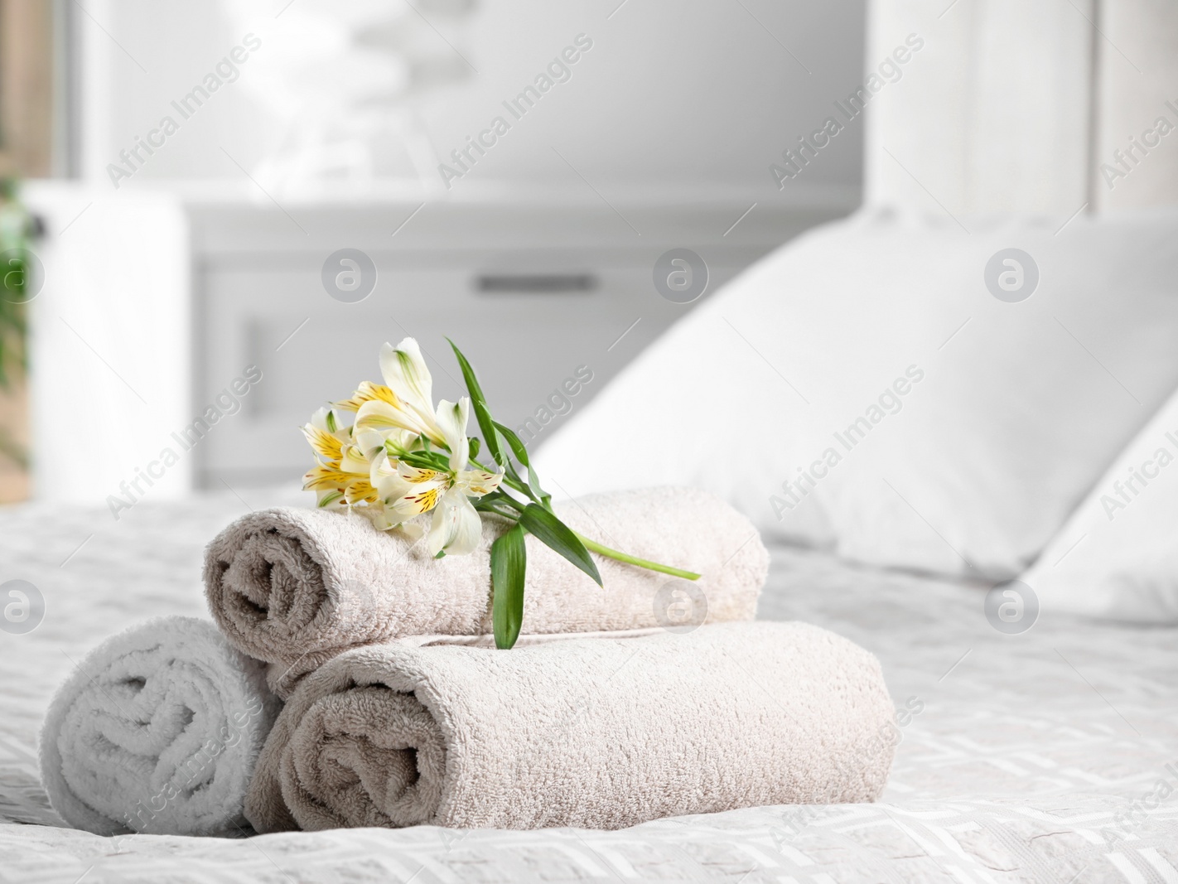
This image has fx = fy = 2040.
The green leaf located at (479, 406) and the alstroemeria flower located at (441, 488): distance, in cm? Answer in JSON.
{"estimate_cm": 4.8}
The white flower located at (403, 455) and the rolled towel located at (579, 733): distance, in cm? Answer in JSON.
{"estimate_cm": 14.8}
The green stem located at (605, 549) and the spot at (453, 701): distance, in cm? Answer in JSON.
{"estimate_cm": 14.9}
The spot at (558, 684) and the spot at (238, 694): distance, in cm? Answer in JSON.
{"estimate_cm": 14.0}
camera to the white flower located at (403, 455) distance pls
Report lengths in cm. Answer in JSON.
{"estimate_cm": 89.0}
